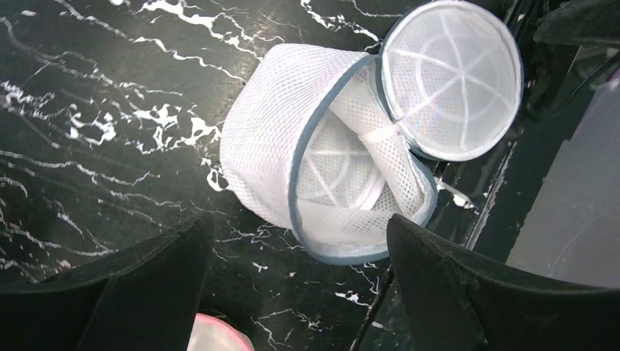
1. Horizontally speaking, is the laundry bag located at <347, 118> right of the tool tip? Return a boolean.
true
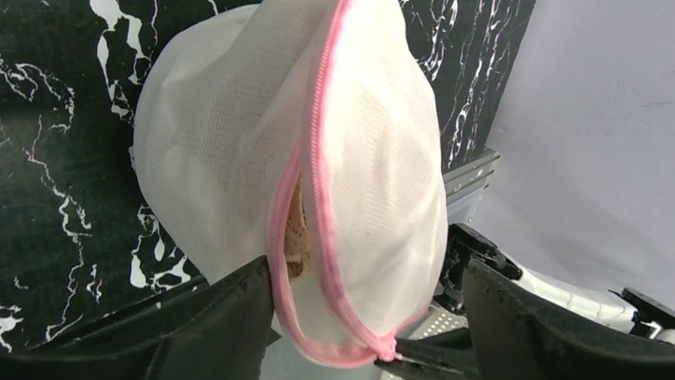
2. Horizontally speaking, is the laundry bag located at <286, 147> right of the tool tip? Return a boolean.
false
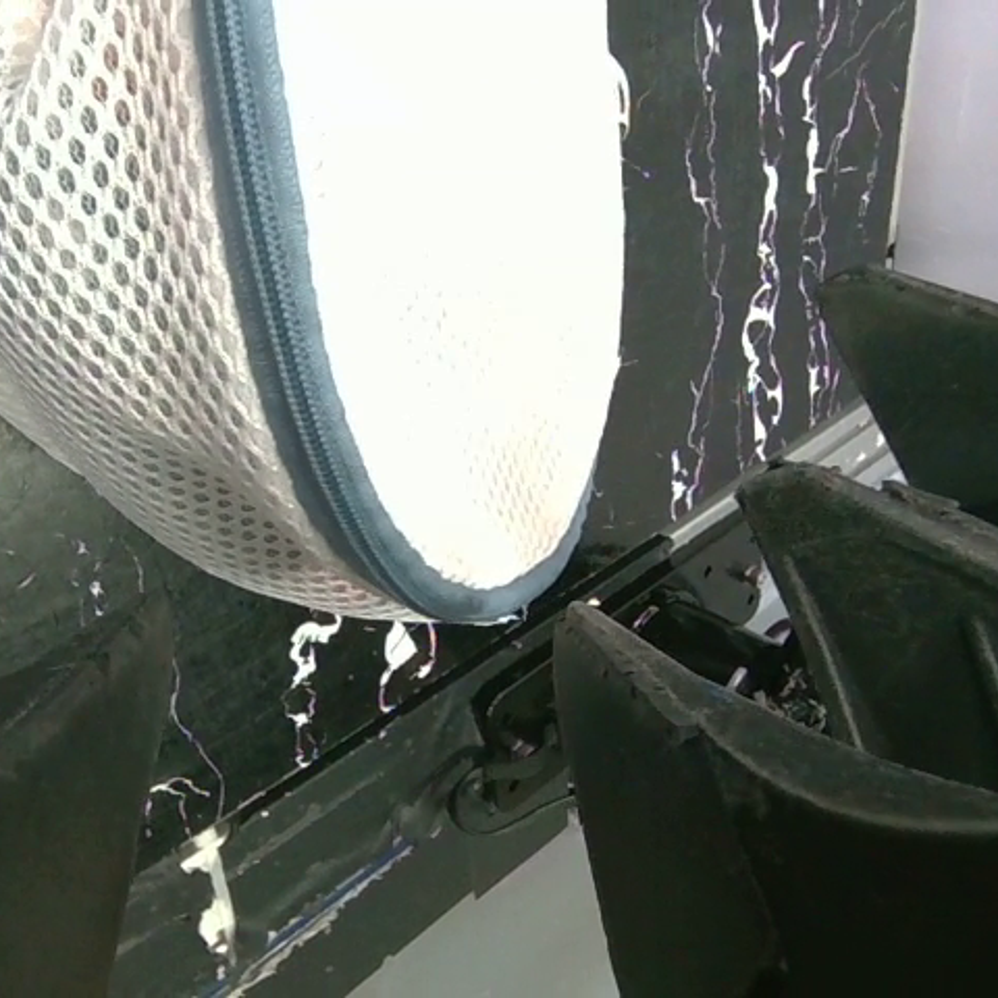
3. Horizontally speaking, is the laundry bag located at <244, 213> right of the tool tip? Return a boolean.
false
